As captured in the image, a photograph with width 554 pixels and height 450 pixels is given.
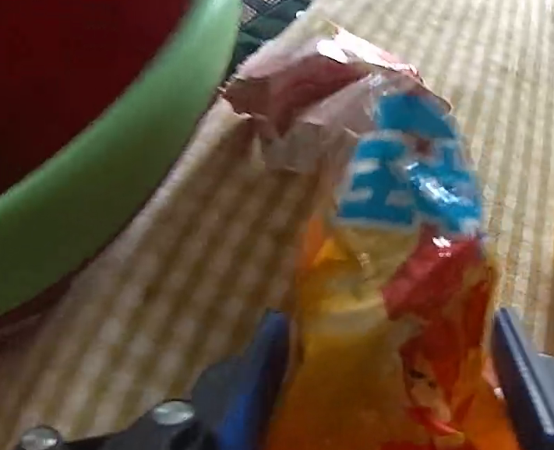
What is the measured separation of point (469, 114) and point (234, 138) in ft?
0.343

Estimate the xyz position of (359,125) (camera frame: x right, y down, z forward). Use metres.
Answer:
(0.021, -0.026, 0.122)

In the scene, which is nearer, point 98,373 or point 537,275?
point 98,373

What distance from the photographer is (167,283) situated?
0.478ft

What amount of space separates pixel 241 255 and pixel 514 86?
16.5 cm

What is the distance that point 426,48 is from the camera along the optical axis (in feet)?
0.721

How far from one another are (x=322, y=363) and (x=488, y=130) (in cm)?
15.0

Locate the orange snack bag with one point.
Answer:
[395, 442]

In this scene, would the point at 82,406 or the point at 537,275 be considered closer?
the point at 82,406

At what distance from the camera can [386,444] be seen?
0.090m

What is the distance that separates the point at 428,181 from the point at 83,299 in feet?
0.351

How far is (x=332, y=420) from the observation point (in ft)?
0.302

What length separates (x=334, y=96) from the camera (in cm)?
15.2

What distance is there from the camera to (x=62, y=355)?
13.1 centimetres

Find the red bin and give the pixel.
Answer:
(29, 216)

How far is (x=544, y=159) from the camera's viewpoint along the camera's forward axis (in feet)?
0.622

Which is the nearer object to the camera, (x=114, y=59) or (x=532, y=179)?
(x=532, y=179)

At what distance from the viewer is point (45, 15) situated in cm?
22.5

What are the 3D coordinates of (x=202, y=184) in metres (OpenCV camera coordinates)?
(-0.026, -0.014, 0.166)
